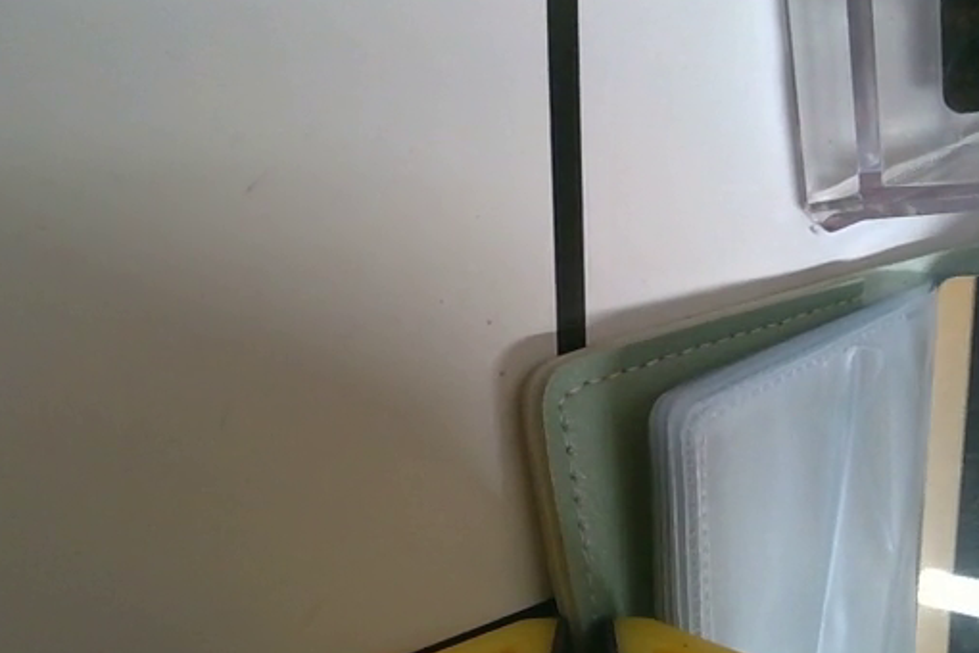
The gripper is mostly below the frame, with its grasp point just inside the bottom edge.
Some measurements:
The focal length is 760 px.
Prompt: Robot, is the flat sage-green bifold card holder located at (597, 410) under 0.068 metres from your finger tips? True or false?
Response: True

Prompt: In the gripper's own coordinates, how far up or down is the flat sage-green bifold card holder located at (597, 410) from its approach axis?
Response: Up 0.031 metres

